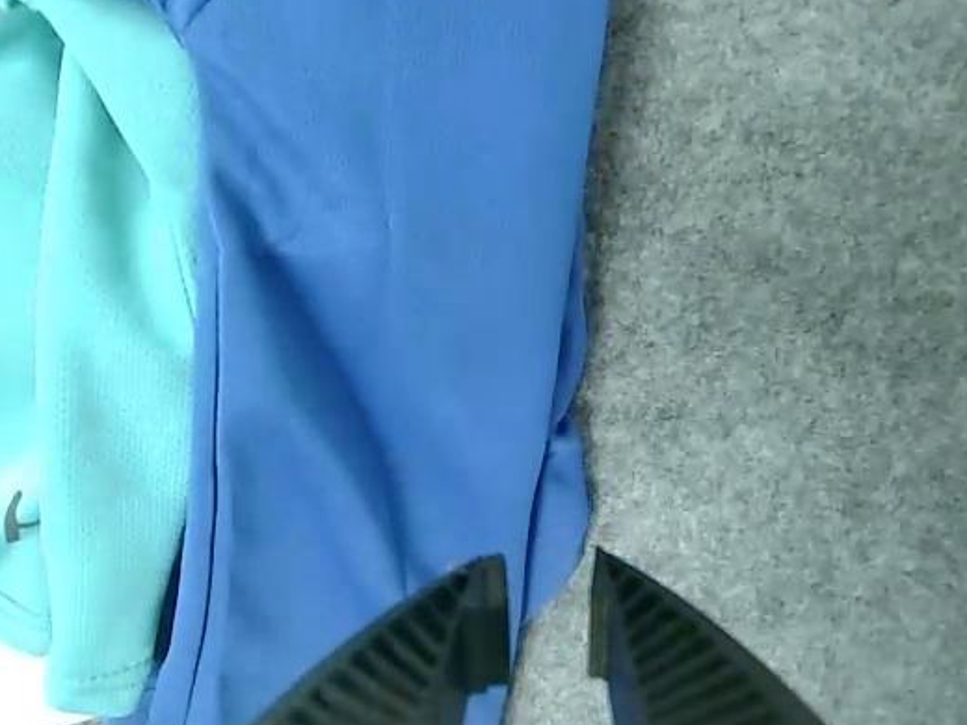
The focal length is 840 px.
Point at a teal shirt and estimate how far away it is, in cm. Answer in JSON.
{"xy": [80, 106], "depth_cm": 16.0}
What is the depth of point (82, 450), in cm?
17.2
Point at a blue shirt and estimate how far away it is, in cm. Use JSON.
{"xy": [391, 339], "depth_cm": 18.5}
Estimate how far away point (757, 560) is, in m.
0.243
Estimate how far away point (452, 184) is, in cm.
17.6
